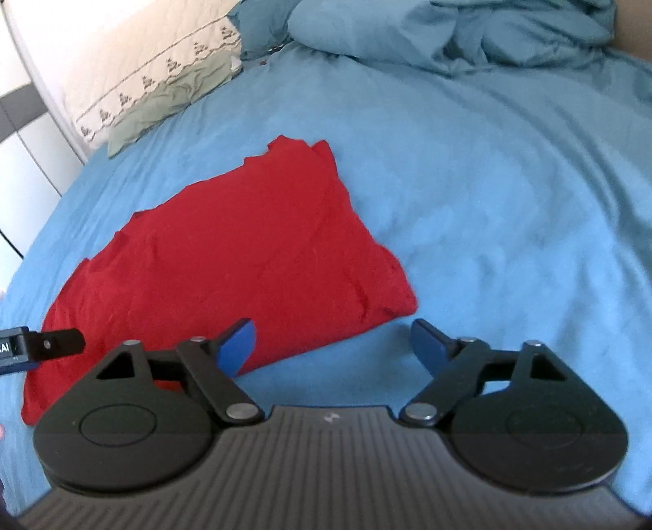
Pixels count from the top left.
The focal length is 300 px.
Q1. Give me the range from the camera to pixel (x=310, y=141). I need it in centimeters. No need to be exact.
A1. Roughly 31 cm

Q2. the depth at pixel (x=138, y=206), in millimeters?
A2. Roughly 439 mm

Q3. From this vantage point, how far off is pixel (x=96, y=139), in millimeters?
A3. Roughly 1111 mm

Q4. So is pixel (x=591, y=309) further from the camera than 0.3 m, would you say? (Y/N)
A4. N

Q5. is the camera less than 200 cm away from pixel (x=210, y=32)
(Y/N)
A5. Y

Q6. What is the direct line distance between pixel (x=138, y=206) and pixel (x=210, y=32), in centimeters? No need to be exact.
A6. Roughly 115 cm

